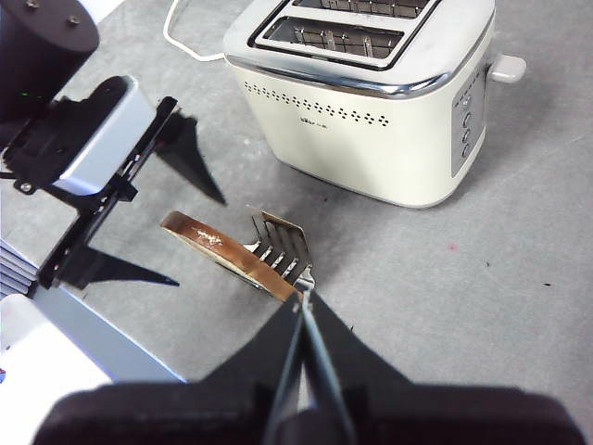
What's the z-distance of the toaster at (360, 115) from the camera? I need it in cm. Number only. 36.2
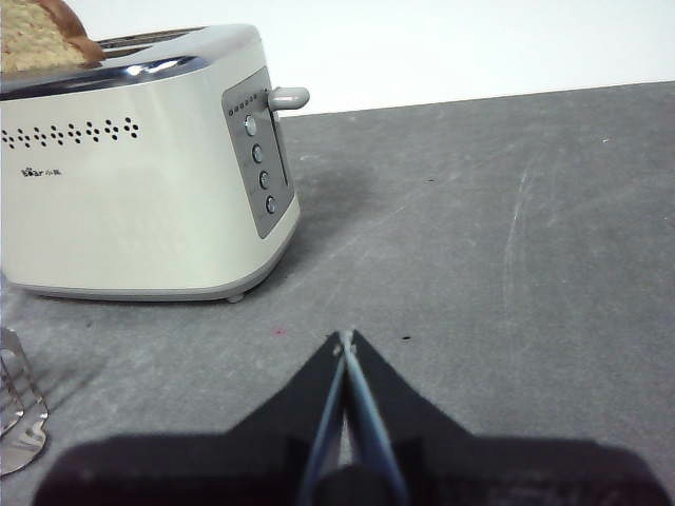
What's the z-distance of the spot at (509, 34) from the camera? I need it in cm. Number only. 66.5
